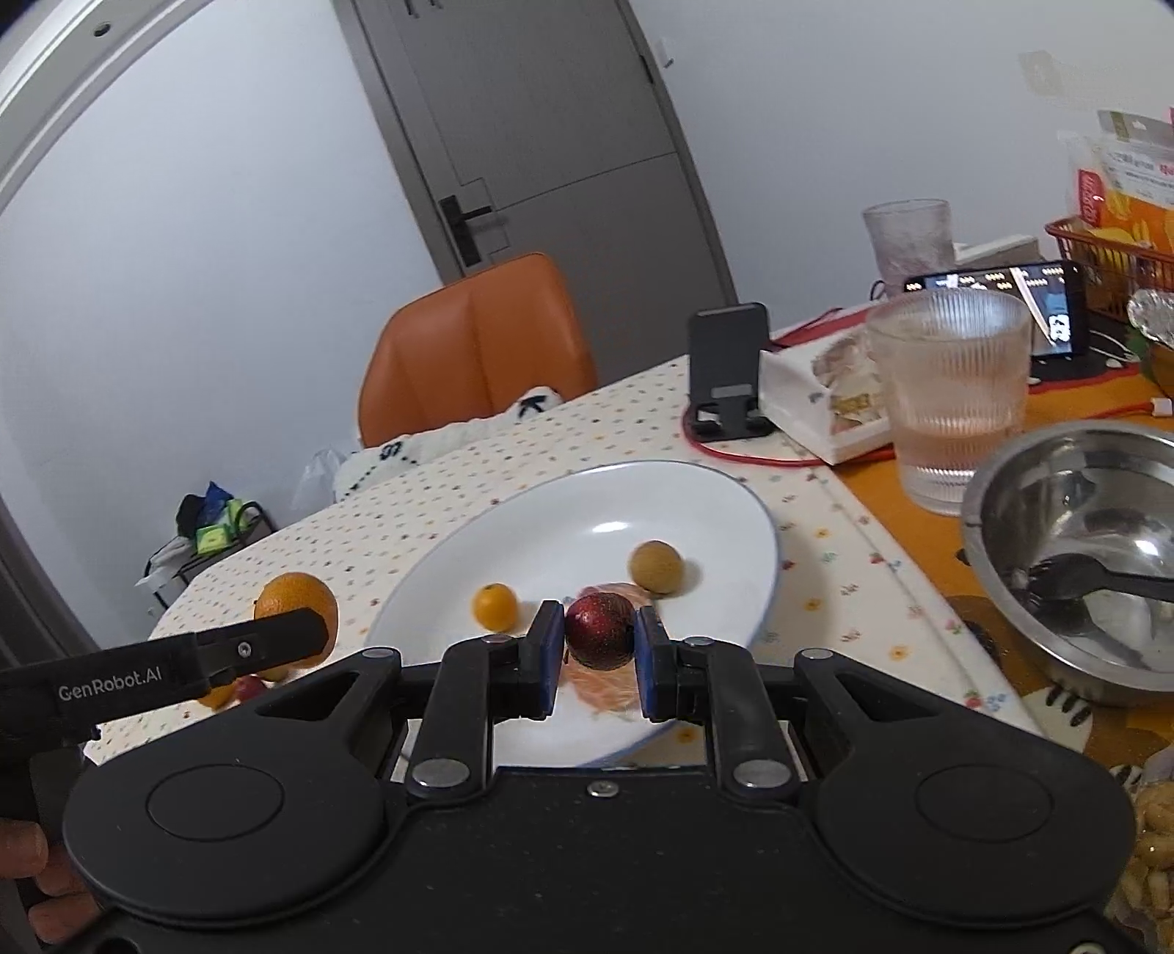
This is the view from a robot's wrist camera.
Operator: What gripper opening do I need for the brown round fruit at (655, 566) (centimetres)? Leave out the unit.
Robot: 2.9
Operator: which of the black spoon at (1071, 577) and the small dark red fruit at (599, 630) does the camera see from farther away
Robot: black spoon
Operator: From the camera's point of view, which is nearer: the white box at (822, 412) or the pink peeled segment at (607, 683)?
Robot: pink peeled segment
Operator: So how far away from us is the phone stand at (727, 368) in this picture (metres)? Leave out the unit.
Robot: 0.399
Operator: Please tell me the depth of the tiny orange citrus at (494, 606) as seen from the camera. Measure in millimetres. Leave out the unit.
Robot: 270
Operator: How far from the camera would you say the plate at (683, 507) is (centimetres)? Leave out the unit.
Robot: 28.5
